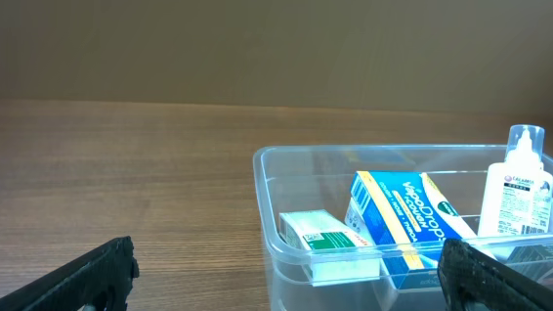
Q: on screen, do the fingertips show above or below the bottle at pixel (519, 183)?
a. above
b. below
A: b.
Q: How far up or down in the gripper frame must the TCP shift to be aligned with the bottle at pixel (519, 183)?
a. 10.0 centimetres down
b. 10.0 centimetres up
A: a.
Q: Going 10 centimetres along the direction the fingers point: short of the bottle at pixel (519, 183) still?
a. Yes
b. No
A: a.
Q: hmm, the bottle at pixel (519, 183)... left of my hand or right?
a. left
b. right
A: b.
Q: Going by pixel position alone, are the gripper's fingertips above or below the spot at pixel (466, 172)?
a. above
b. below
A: b.
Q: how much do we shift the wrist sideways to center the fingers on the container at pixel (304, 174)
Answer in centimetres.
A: 1.5 centimetres to the right
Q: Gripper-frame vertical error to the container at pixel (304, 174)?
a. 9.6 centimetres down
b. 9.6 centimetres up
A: a.
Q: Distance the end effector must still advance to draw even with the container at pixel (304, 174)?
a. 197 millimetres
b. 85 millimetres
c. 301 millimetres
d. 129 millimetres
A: a.
